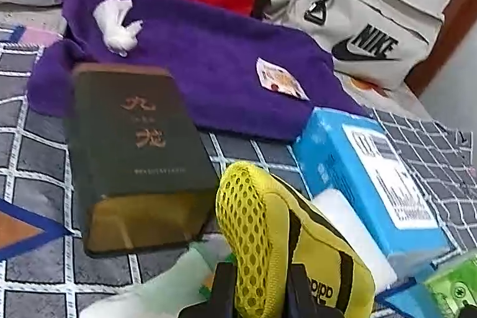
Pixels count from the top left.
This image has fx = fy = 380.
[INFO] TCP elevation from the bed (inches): 4.2
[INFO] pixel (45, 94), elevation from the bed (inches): 0.7
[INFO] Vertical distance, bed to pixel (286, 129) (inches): 0.8
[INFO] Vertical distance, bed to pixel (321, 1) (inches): 3.6
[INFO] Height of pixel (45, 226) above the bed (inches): 0.0
